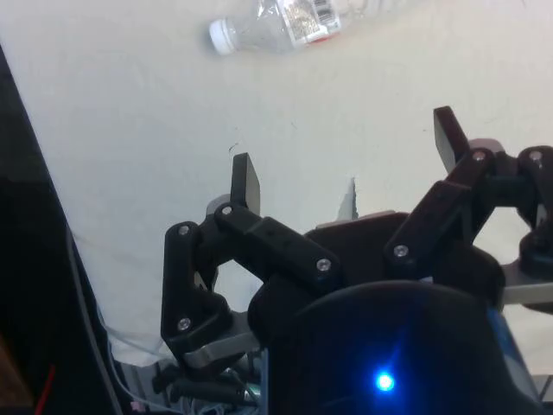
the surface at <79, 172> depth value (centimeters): 65.3
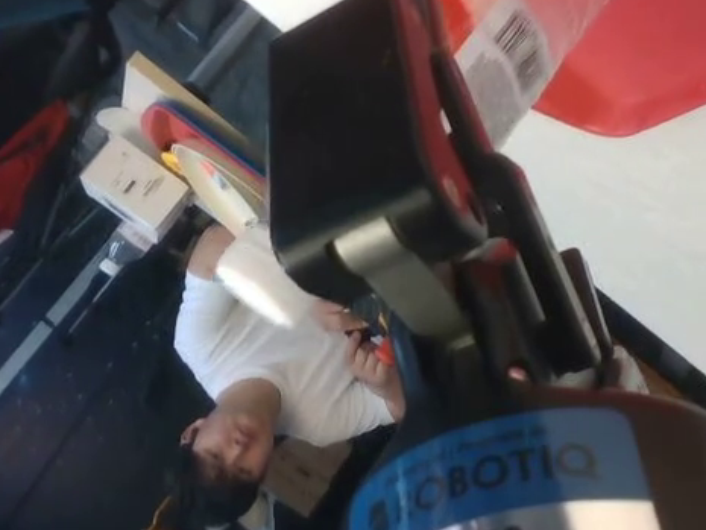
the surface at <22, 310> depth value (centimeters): 425.5
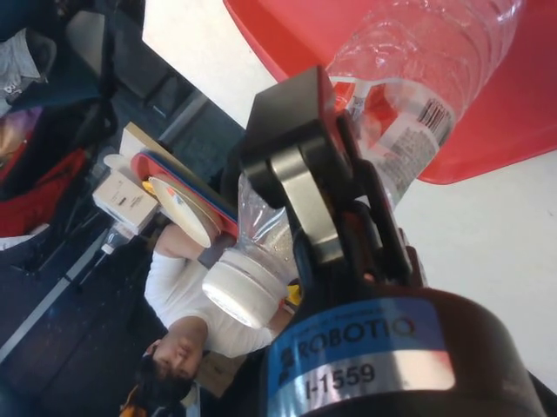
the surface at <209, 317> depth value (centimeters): 196.0
